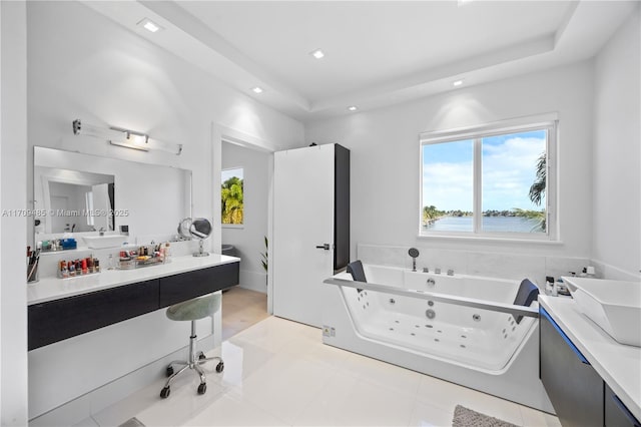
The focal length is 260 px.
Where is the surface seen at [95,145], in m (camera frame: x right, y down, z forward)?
(-1.58, -0.48, 1.83)

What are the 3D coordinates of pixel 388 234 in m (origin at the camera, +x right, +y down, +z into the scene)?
(0.86, 0.26, 3.31)

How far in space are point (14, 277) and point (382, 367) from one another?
2.48 metres

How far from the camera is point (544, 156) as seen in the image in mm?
2645

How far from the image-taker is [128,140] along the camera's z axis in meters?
1.97

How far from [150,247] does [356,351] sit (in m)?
2.05

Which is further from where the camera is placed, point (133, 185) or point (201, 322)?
point (201, 322)

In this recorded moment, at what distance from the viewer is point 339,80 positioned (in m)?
2.97

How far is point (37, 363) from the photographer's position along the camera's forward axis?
5.05 feet

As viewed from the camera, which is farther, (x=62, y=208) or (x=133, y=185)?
(x=133, y=185)

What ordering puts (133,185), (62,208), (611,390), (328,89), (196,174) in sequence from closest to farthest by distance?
(611,390) < (62,208) < (133,185) < (196,174) < (328,89)

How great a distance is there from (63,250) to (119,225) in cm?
35

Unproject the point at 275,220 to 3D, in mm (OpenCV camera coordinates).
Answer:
(-593, 87, 3461)

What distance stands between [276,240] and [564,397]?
2.86 metres

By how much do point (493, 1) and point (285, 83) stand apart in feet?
6.64

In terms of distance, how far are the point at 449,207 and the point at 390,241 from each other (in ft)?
2.61

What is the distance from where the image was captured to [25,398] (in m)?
1.24

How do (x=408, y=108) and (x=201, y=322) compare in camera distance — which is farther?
(x=408, y=108)

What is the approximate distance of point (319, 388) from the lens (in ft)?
6.63

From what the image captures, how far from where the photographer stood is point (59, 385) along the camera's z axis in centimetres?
162

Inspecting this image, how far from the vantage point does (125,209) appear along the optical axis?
79.3 inches

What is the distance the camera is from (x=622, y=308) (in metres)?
1.06

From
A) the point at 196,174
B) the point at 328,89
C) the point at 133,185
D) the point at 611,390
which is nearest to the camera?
the point at 611,390
